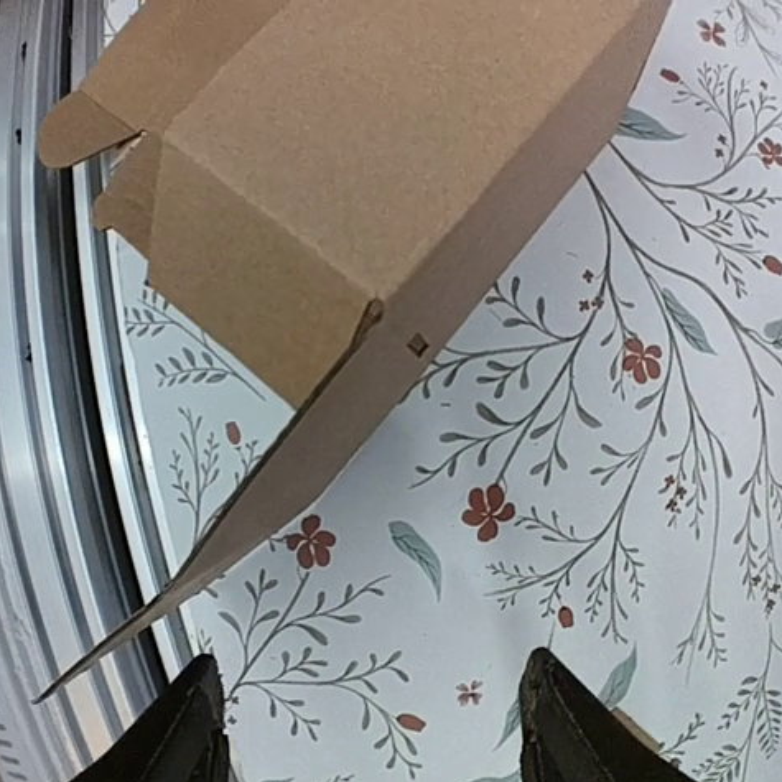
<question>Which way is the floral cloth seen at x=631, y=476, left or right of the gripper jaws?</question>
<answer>Right, judging by the image.</answer>
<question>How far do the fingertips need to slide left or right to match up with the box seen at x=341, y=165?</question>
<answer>Approximately 0.5cm left.</answer>
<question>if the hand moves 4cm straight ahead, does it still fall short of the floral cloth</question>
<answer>yes</answer>
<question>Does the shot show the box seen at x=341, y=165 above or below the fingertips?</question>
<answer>The box seen at x=341, y=165 appears above the fingertips in the shot.</answer>
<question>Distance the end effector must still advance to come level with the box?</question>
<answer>The box: 3.8cm.</answer>
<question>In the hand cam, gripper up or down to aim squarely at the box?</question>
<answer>Direction: up.</answer>
